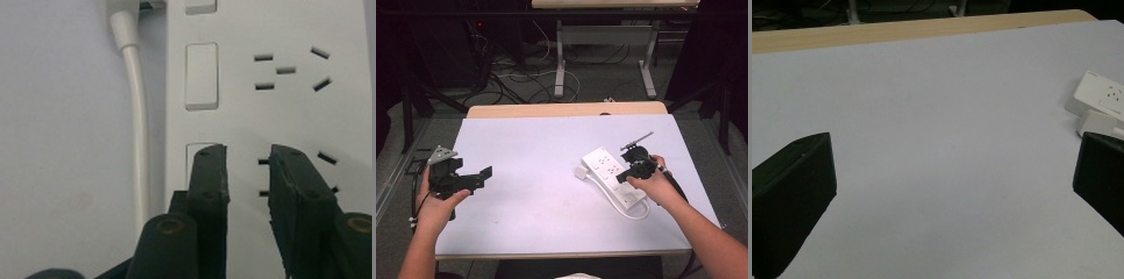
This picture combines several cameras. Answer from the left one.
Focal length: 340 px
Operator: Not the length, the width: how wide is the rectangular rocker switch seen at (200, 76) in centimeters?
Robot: 1.4 cm
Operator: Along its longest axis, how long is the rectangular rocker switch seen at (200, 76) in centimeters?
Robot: 2.9 cm
